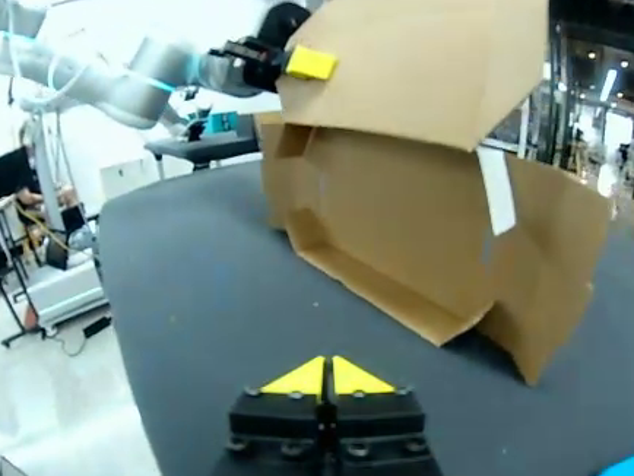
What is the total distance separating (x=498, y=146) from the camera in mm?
2178

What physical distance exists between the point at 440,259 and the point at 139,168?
9.117 feet

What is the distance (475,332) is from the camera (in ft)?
0.685

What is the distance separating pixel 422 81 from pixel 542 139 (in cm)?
287.4

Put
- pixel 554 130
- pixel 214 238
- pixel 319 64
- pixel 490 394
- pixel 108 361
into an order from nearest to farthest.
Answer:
pixel 490 394, pixel 319 64, pixel 214 238, pixel 108 361, pixel 554 130

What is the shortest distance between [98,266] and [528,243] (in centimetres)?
172.8

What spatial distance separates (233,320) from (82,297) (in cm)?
151.0

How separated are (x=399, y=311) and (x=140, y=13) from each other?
3.403 m

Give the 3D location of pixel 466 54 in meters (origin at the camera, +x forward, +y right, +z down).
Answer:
(0.137, 0.085, -0.106)

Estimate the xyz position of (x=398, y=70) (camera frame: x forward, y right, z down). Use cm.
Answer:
(17.8, 5.3, -11.2)

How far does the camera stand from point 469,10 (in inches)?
5.26

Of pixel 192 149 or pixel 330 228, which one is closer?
pixel 330 228

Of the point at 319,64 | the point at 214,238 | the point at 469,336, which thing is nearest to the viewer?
the point at 469,336

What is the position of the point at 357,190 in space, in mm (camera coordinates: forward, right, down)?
(288, 38, -45)

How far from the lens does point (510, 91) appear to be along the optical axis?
4.77 inches

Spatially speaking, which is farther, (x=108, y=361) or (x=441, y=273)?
(x=108, y=361)

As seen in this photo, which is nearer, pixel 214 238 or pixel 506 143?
pixel 214 238

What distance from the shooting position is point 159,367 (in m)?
0.186

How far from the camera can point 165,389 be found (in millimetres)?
169

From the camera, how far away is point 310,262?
32.0cm

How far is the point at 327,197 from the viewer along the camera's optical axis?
0.327 meters

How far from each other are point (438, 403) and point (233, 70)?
0.413 metres

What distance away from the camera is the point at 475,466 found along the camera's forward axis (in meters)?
0.112
